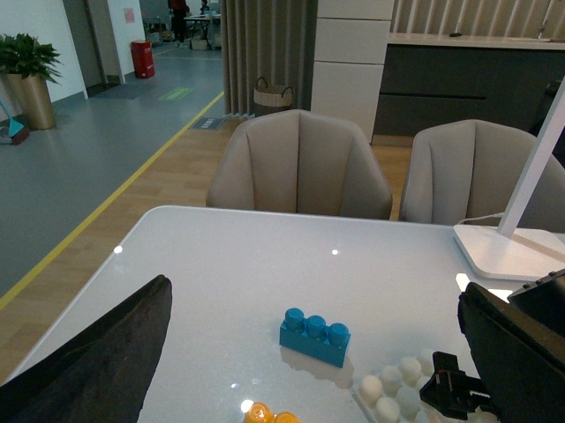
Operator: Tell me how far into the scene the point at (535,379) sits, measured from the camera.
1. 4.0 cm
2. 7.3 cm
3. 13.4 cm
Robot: 2.
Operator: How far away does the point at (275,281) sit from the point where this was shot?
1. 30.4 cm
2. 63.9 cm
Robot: 2.
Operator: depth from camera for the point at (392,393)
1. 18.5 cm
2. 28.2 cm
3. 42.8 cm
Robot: 3.
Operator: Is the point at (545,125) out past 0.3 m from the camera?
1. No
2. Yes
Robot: 2.
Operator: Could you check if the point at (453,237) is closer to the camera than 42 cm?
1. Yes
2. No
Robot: 2.
